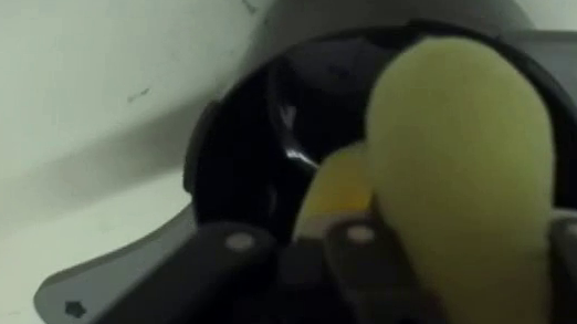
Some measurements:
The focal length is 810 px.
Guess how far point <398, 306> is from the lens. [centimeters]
10.3 cm

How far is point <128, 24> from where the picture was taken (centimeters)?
29.6 cm

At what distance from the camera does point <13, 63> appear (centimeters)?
30.8 cm

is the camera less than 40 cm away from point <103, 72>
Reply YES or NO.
YES

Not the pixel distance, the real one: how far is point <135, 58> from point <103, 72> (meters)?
0.014 m

